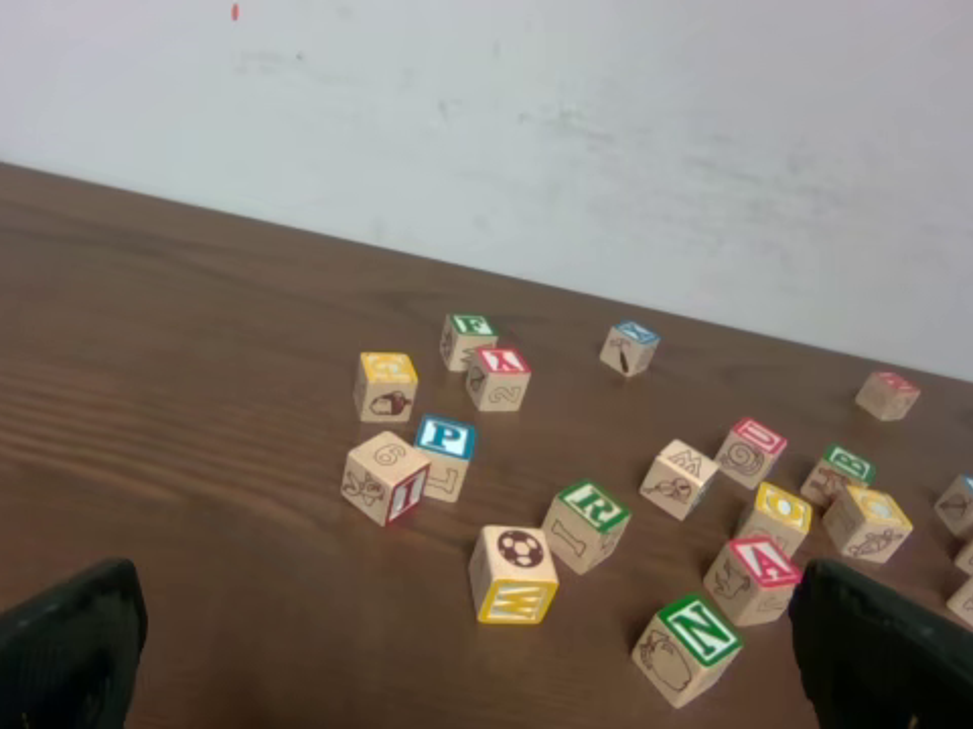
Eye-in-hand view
Against the green-faced cube at 844,468, is the plain-topped block at 682,472 positioned right or left in this shot? Answer: left
Does the width of the plain-topped block at 682,472 exceed 0.05 m? Answer: no
